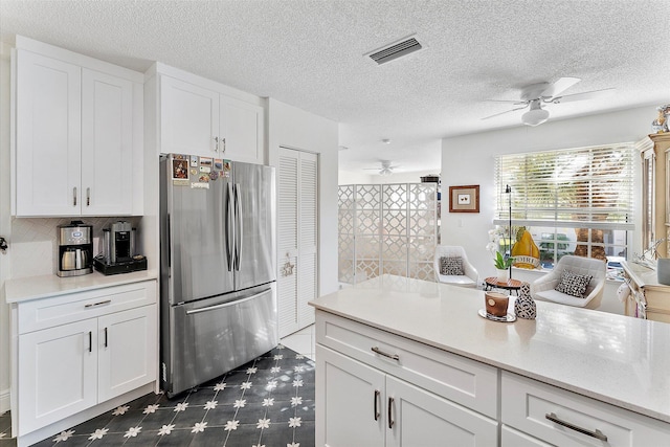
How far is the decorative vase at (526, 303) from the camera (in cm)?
134.8
